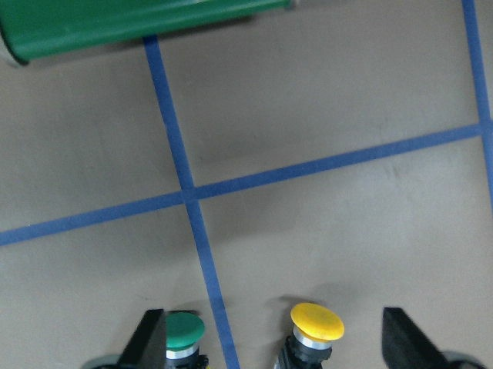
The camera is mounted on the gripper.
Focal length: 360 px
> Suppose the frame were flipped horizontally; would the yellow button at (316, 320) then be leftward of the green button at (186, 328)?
Yes.
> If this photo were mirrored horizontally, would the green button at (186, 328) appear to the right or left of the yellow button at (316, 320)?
Right.
